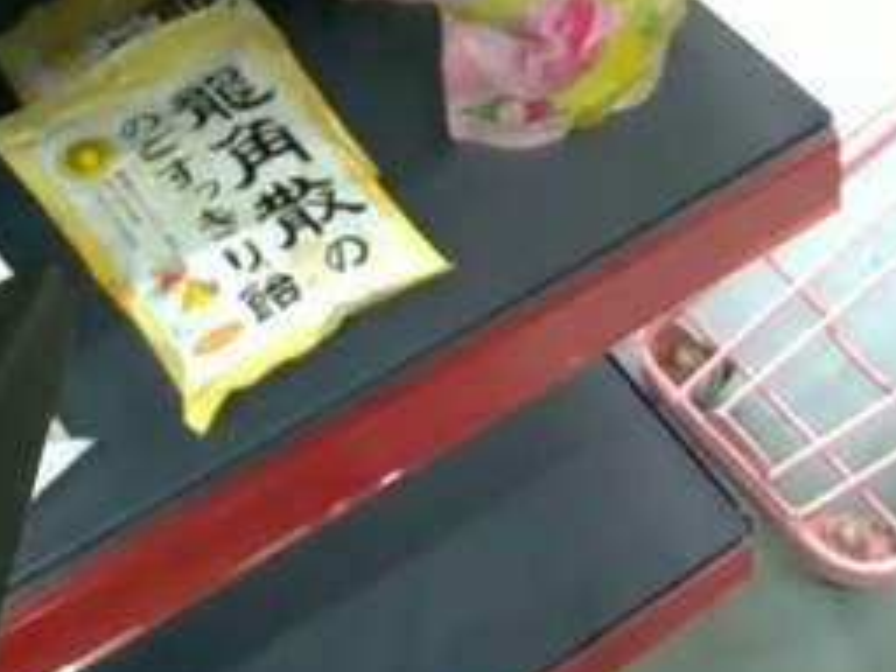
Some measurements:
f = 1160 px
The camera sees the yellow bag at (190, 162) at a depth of 51.8 cm.
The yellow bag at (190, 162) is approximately 13.4 cm in width.
